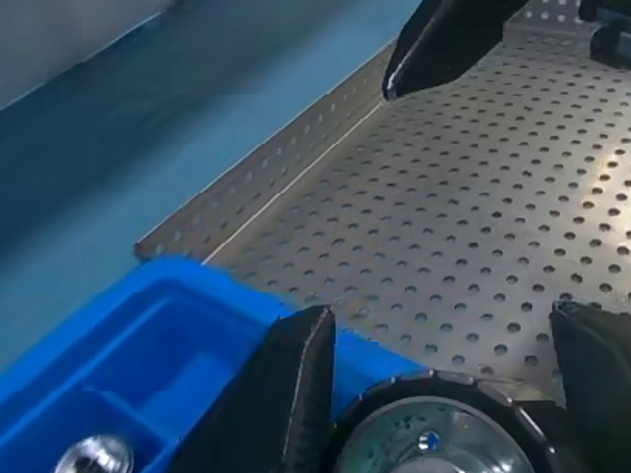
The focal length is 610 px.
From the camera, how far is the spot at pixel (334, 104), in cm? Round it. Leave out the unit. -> 45
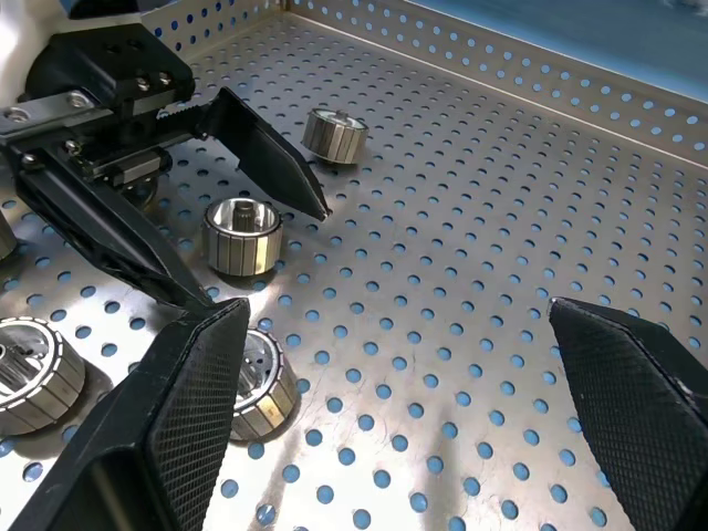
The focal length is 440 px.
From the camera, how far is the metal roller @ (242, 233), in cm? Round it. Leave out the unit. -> 19
